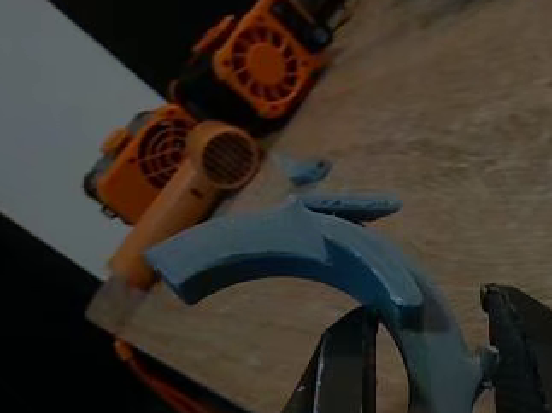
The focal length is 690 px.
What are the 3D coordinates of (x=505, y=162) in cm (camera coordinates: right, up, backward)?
(9.4, 1.8, -27.5)

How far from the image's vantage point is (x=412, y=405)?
3.66 inches

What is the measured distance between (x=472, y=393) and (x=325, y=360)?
22 millimetres

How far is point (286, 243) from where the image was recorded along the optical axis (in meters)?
0.101

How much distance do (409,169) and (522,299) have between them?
251 mm

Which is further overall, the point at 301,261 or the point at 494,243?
the point at 494,243

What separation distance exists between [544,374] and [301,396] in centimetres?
3.0

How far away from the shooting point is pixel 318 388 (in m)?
0.085

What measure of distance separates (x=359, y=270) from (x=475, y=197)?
0.625ft

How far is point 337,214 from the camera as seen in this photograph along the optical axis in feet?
0.382

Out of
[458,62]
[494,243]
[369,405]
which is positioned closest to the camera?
[369,405]

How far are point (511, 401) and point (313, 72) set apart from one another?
2.083 feet

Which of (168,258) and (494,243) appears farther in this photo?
(494,243)

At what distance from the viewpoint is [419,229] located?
0.295 metres

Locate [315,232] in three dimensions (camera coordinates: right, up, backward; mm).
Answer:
(6, -4, -103)

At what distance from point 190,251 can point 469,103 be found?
0.275 meters

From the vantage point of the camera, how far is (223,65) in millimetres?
651

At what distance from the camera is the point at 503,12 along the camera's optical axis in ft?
1.302

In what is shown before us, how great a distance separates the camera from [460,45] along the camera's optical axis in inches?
16.38

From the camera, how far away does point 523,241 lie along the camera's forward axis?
231 mm

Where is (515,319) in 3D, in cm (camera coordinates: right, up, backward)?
(3.4, -1.6, -9.3)

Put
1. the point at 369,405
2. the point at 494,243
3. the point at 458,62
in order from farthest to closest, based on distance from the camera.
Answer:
the point at 458,62 → the point at 494,243 → the point at 369,405
